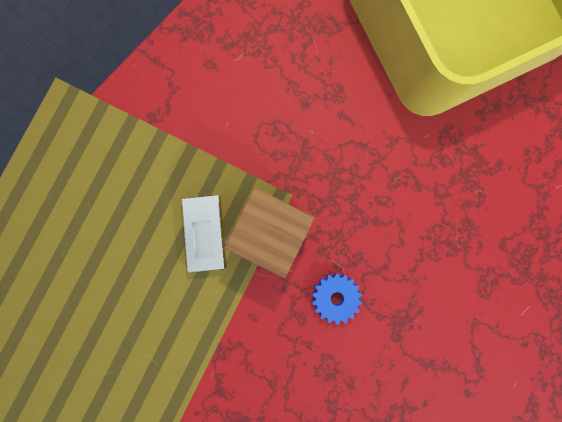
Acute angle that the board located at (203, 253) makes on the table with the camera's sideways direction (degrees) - 84 deg
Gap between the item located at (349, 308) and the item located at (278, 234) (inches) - 1.2 inches
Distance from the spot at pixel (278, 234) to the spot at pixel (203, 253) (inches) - 3.4 inches
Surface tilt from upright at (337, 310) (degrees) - 89 deg
